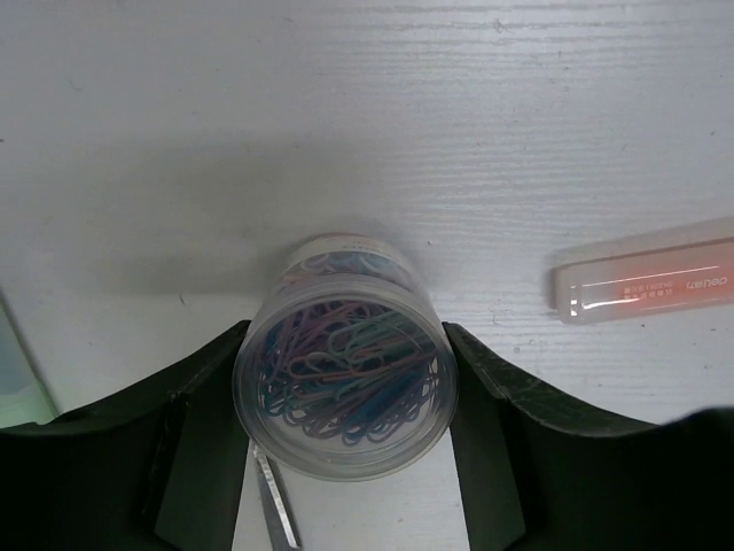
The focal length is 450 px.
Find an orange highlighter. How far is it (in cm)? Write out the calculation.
Location: (681, 278)
Endpoints: (642, 254), (651, 312)
Size in pixels = sqrt((651 - 642)^2 + (312 - 254)^2) = 59 px
True size ≈ 2.2 cm
Distance = focal length * true size / size in pixels = 450 * 2.2 / 59 = 16.8 cm
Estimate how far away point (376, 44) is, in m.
0.140
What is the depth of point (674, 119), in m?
0.150
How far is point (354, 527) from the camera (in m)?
0.213
